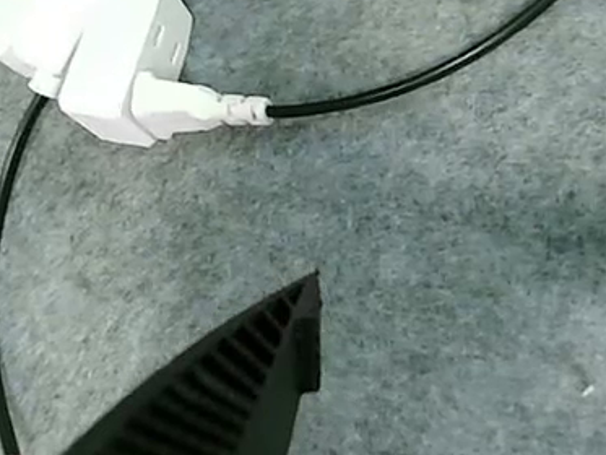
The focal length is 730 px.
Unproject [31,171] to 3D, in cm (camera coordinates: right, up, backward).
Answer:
(-8.9, 1.9, -24.9)

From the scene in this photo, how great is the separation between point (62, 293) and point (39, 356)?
1.9 cm

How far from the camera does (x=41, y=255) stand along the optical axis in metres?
0.237

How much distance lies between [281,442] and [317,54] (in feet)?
0.427

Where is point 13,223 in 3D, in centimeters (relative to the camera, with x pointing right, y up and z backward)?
(-9.3, 0.2, -24.5)

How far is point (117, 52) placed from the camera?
21.8cm

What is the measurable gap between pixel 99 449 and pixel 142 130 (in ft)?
0.478

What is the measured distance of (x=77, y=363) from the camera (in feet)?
0.724

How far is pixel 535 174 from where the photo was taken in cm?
17.9

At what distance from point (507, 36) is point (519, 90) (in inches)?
0.62

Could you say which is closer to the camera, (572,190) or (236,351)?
(236,351)

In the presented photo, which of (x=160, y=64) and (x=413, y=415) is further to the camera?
(x=160, y=64)

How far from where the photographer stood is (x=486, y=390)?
0.561 ft

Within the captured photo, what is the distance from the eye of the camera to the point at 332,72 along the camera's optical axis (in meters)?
0.211

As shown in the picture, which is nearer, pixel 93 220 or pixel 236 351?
pixel 236 351

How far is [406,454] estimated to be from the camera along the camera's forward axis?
0.573 feet

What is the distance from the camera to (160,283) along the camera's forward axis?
0.216 m

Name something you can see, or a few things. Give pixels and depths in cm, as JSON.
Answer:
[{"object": "seated plug", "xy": [184, 99], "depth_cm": 21.1}, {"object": "white outlet block", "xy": [80, 25], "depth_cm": 22.5}, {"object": "desk", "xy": [484, 205], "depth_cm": 18.2}]
